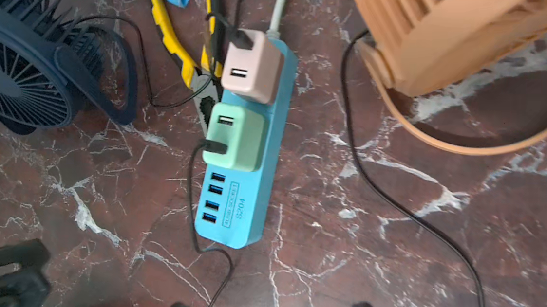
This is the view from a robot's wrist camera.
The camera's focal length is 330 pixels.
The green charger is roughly 41 mm across.
